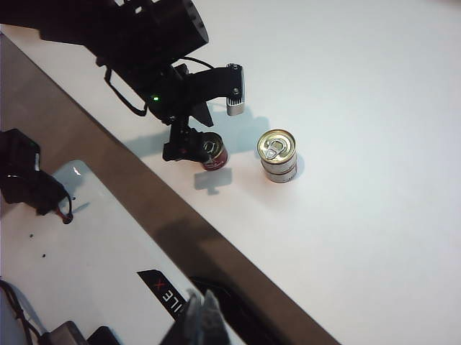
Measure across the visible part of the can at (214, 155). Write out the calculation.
Actual span ≈ 5.9 cm
Opposite edges: (214, 169), (216, 133)
Span in the image = √((216 - 214)² + (169 - 133)²) = 36 px
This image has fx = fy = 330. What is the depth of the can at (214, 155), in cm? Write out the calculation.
Depth = focal length · actual span / span in the image = 330 · 5.9 / 36 = 54.1 cm
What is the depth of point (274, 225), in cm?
48.3
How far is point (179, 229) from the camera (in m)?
1.338
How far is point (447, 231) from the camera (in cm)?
43.0
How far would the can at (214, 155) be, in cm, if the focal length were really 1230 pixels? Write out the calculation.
Depth = focal length · actual span / span in the image = 1230 · 5.9 / 36 = 201.6 cm
